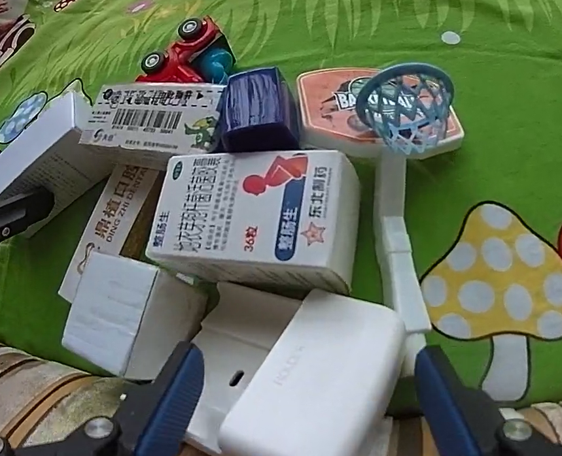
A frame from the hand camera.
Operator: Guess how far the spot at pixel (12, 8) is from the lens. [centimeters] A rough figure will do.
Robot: around 32 centimeters
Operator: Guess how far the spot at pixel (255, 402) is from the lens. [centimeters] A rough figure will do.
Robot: around 10 centimeters
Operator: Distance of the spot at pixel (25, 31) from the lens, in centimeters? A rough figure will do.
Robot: around 34 centimeters
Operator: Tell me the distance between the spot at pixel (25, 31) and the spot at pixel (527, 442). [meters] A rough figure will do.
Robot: around 0.50 meters
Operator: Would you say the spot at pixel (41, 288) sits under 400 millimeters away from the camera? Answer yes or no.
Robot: yes
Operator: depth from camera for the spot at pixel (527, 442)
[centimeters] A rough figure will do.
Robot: around 6 centimeters
